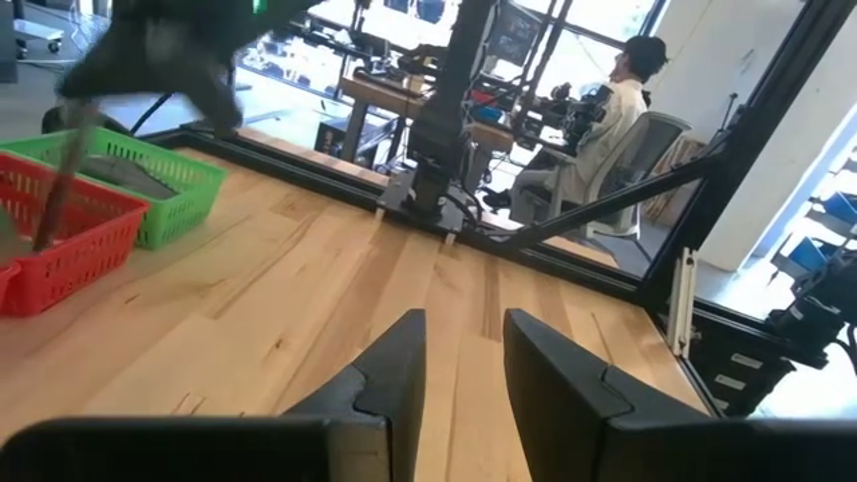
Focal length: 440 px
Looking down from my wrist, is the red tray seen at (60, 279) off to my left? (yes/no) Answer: yes
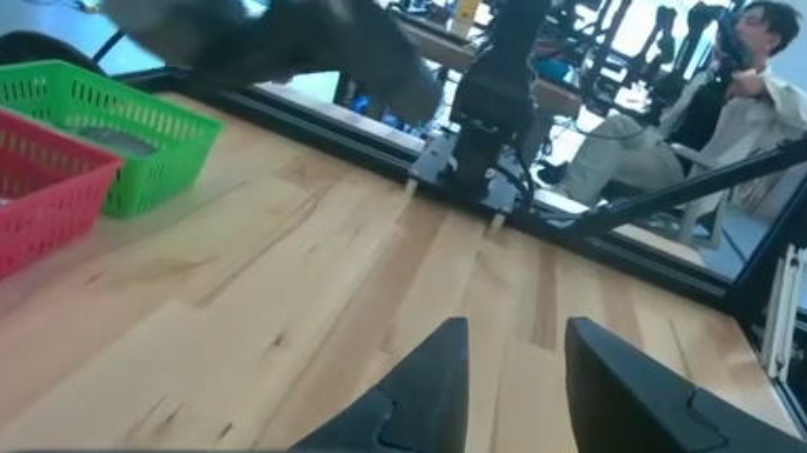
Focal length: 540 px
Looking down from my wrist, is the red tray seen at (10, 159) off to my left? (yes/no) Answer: yes
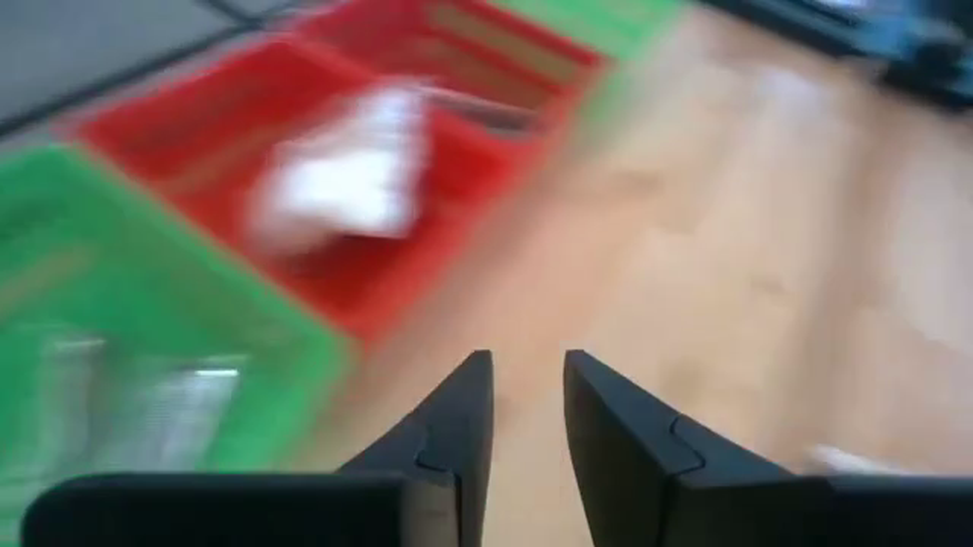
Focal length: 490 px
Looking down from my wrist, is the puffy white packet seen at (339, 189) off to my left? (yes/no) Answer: yes
